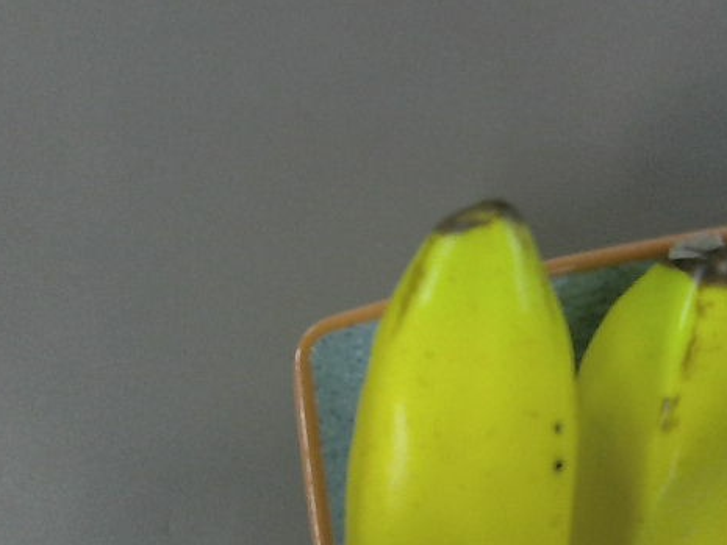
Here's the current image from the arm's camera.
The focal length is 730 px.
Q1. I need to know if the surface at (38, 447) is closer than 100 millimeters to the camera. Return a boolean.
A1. false

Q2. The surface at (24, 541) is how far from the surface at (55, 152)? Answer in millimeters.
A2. 119 millimeters

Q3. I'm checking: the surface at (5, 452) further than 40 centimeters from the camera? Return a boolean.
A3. false

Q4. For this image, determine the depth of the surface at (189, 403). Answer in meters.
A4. 0.222 meters

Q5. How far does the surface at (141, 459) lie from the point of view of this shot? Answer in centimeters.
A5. 22.2 centimeters

